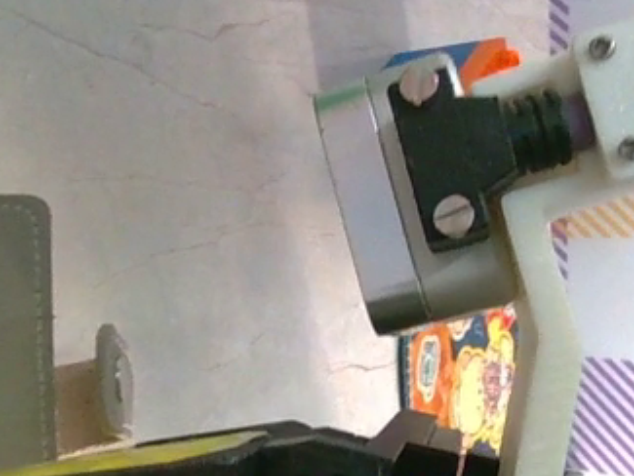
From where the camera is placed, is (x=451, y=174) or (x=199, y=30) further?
(x=199, y=30)

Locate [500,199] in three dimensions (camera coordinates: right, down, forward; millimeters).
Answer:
(26, -5, 111)

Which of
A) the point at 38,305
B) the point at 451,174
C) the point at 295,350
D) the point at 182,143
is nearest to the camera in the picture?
the point at 451,174

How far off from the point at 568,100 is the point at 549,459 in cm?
4.8

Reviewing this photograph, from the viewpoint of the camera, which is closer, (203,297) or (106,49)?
(106,49)

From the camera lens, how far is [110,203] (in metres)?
0.207

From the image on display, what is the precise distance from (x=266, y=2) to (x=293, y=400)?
0.139 m

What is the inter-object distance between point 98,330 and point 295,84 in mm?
120

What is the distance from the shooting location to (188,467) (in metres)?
0.107

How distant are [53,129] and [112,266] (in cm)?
4.0

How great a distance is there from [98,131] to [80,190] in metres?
0.017

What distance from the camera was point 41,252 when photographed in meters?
0.189

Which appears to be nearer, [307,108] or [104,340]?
[104,340]

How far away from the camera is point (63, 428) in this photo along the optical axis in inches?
7.55

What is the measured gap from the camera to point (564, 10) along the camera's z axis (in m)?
0.576

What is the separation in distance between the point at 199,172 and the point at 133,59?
4.0cm

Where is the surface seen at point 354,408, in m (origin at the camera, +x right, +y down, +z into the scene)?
(0.015, 0.070, 0.311)

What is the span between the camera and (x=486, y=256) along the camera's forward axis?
0.113 meters

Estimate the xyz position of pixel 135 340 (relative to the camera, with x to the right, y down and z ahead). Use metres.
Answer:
(-0.052, 0.029, 0.214)

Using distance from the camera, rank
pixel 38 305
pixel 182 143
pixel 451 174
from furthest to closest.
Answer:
pixel 182 143 > pixel 38 305 > pixel 451 174

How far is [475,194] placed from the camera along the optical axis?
0.109 m

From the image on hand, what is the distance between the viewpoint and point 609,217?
1.856 feet

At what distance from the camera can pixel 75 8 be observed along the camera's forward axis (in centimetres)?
19.8
